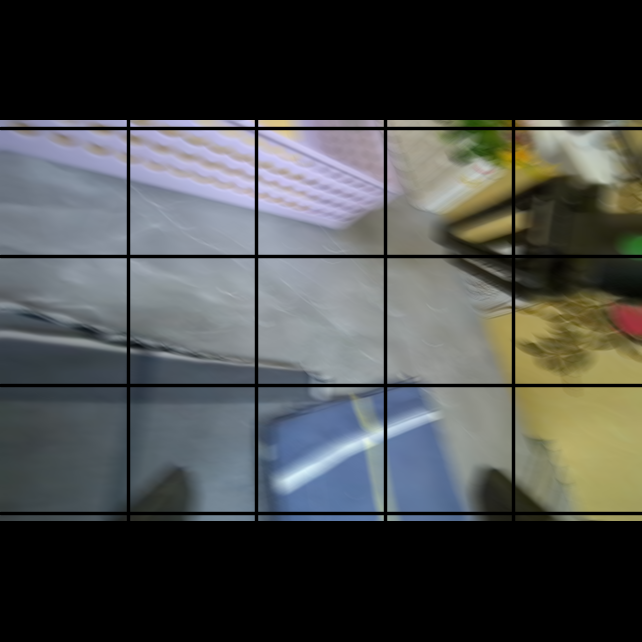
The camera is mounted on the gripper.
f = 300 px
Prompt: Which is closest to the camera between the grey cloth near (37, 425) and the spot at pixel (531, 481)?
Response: The grey cloth near (37, 425)

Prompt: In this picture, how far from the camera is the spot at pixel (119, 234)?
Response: Roughly 188 millimetres

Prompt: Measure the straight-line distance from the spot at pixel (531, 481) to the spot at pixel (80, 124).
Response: Roughly 653 millimetres

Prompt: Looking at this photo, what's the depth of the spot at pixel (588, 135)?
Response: Roughly 214 millimetres

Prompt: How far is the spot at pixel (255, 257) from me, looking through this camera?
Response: Roughly 253 millimetres

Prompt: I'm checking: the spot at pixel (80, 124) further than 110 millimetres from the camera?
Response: Yes

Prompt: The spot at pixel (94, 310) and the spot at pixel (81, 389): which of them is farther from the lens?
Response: The spot at pixel (94, 310)

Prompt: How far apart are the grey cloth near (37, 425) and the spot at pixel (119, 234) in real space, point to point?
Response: Roughly 110 millimetres

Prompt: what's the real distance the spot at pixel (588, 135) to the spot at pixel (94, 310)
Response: Roughly 351 millimetres

